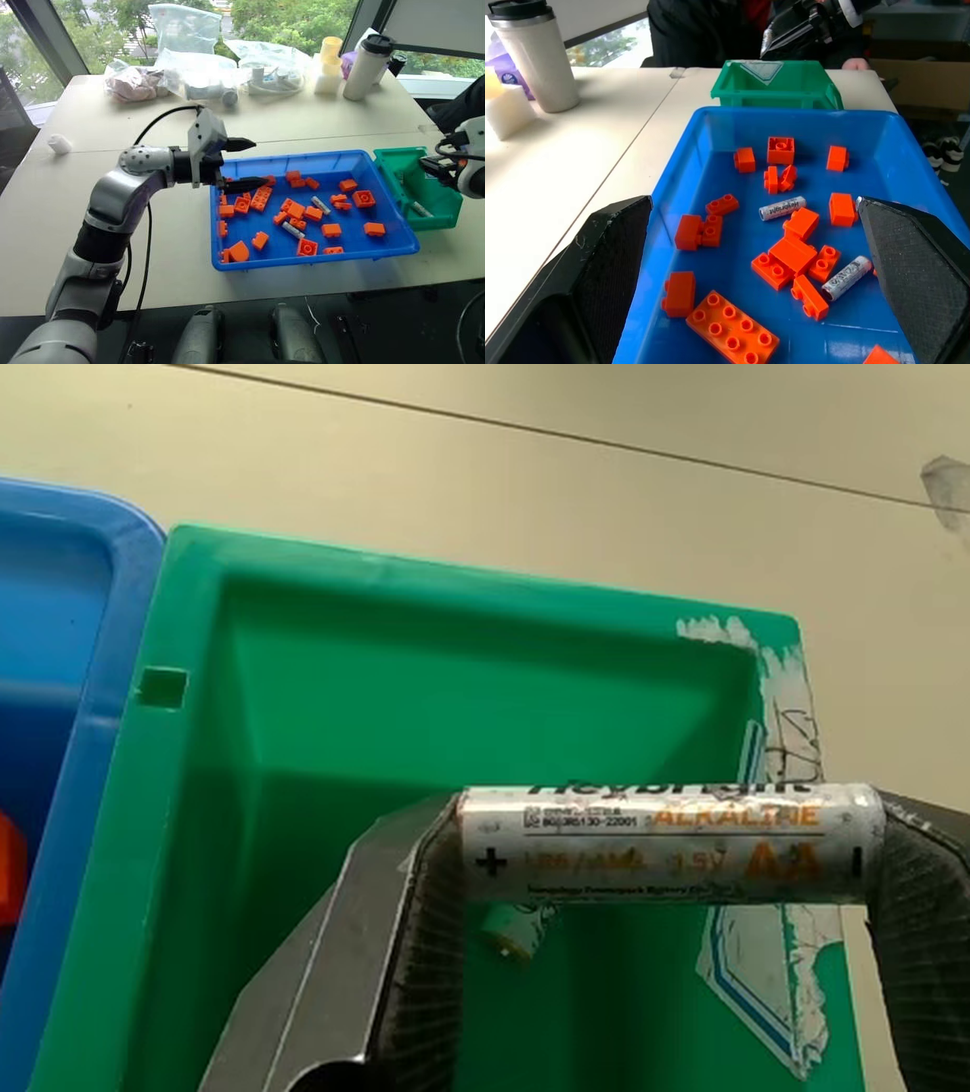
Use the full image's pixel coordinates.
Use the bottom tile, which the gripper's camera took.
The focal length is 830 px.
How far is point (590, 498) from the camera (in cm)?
28.3
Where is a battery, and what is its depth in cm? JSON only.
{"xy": [673, 846], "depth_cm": 9.4}
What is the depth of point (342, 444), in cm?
26.5
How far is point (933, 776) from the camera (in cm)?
26.5
